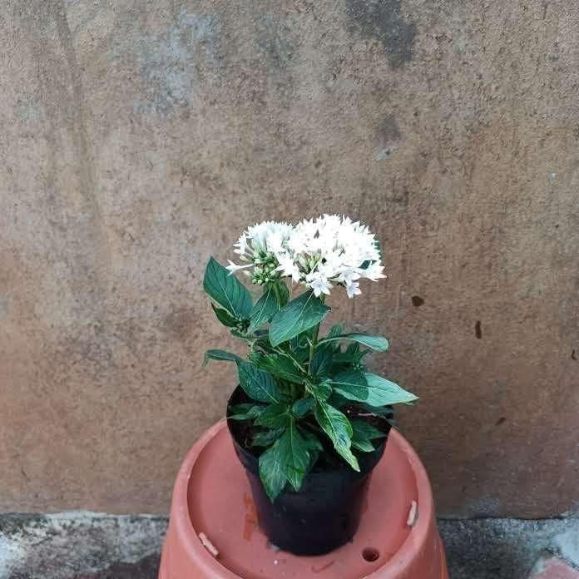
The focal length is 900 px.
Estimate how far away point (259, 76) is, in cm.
73.4
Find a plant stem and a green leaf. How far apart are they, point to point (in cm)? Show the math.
Plant stem: pixel (314, 336), depth ≈ 64.8 cm
Green leaf: pixel (284, 462), depth ≈ 63.4 cm
Difference in the image plane ≈ 9.1 cm
Depth difference = 64.8 − 63.4 = 1.4 cm
Straight-line distance = √(difference in the image plane² + depth difference²) = √(9.1² + 1.4²) = 9.2 cm
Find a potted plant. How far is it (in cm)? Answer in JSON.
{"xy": [303, 379], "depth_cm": 64.2}
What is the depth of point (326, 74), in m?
0.731
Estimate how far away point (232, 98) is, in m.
0.743
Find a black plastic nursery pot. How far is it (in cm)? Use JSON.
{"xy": [312, 502], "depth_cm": 67.2}
